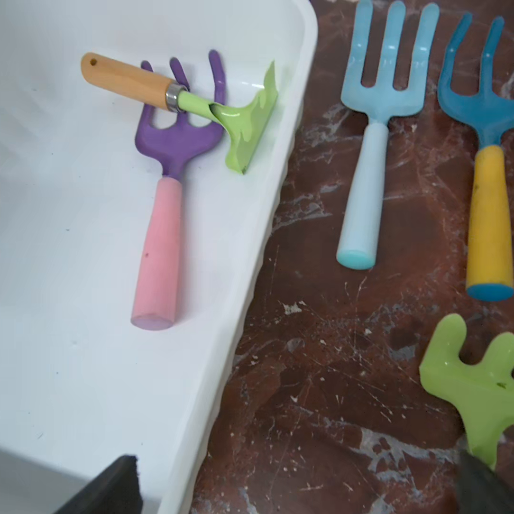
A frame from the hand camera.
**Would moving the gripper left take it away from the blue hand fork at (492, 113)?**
yes

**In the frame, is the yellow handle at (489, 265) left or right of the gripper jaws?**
right

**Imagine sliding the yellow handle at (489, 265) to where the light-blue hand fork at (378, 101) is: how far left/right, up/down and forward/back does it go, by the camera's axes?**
left: 51 millimetres; up: 124 millimetres; forward: 59 millimetres

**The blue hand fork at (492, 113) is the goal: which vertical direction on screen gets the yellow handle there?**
up

